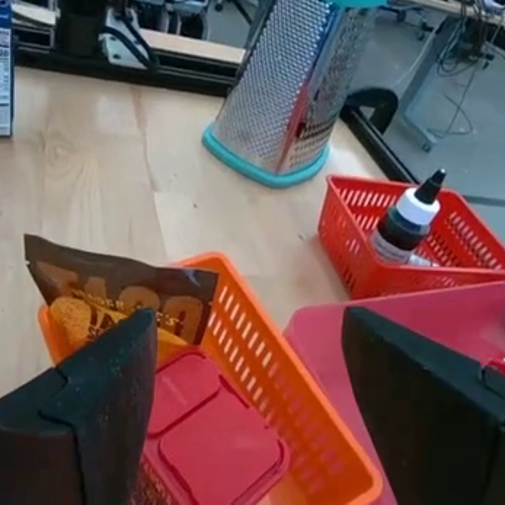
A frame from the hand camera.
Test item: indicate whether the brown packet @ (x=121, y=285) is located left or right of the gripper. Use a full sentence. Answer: To reach the brown packet @ (x=121, y=285), the hand has to go left.
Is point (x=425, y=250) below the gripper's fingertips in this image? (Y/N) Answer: N.
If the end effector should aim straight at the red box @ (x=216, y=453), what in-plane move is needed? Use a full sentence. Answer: To point right at the red box @ (x=216, y=453), I need to shift 0.006 metres left and 0.082 metres down.
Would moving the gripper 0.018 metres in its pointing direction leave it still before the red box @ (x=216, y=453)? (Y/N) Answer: Y
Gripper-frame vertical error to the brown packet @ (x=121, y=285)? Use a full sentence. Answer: The up/down offset of the brown packet @ (x=121, y=285) from the tool axis, in the end effector's frame, is 0.027 metres down.
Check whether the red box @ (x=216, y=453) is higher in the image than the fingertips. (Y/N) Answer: N.
